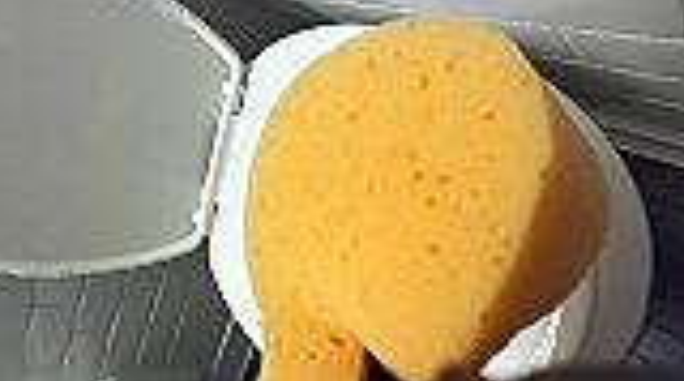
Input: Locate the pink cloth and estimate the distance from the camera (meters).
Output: Not in view.
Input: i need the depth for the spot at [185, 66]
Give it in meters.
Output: 0.479
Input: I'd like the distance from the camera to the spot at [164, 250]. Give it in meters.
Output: 0.514
